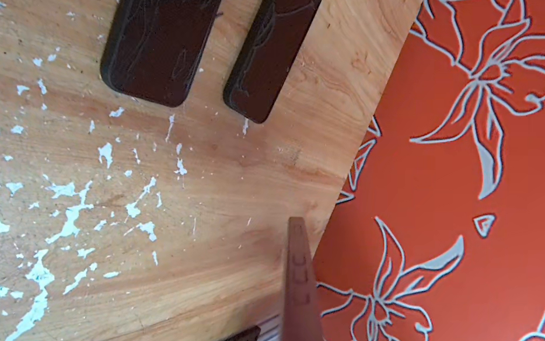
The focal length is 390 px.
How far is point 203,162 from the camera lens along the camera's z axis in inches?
15.32

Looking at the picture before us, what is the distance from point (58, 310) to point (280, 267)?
0.385 metres

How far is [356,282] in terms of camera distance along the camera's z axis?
0.814 meters

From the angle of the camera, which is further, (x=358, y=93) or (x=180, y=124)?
(x=358, y=93)

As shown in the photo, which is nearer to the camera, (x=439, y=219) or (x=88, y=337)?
(x=88, y=337)

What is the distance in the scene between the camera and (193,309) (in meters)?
0.478

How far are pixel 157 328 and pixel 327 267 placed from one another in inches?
19.27

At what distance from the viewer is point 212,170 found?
15.99 inches

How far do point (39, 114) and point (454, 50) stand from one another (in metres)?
0.729

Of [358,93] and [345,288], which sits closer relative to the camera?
[358,93]

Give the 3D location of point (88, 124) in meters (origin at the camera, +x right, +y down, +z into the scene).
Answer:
(-0.124, -0.029, 0.276)

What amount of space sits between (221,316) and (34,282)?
301mm

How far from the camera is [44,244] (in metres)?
0.284

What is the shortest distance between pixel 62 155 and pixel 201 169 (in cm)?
14.0

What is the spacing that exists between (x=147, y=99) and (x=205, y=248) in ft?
0.657

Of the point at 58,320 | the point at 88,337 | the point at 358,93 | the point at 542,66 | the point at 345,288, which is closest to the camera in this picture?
the point at 58,320

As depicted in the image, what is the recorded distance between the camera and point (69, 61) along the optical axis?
0.252m

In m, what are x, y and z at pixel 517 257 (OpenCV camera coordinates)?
(0.439, 0.146, 0.671)

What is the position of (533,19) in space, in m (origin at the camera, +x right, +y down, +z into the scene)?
(0.468, -0.250, 0.692)

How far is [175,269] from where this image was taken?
0.420 metres

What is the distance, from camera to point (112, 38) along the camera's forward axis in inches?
10.36

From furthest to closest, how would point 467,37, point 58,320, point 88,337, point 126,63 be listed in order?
point 467,37 > point 88,337 > point 58,320 > point 126,63

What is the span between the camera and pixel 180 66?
309mm
